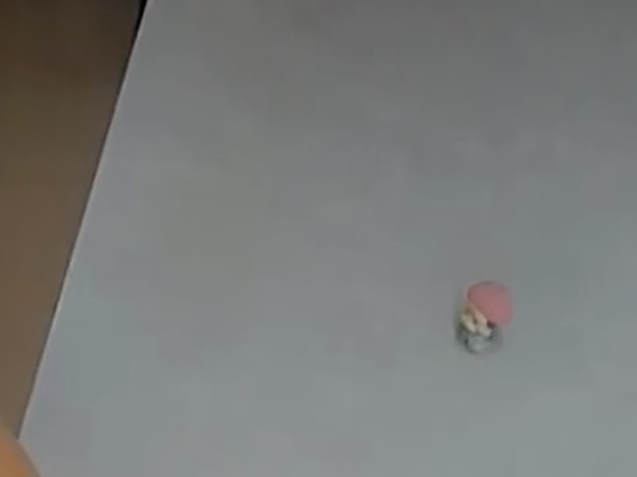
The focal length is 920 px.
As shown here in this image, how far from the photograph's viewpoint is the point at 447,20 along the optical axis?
0.683m

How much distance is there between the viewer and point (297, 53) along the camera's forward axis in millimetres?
625

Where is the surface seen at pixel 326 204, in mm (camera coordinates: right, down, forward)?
(8, -26, 757)

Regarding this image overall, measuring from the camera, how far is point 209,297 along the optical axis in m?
0.881

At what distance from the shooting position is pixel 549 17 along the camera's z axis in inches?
26.93

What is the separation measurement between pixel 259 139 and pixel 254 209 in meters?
0.100

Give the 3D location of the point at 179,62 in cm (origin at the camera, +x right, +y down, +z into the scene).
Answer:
(-9.4, -12.2, 68.9)

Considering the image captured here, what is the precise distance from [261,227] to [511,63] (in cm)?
25.4

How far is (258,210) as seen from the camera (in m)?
0.804

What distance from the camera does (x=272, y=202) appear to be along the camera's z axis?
2.601 ft

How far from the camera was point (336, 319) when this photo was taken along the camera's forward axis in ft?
2.791

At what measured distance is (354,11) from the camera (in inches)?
26.33

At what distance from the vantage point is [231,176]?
778mm

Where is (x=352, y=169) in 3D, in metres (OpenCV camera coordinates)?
(0.028, -0.053, 0.734)
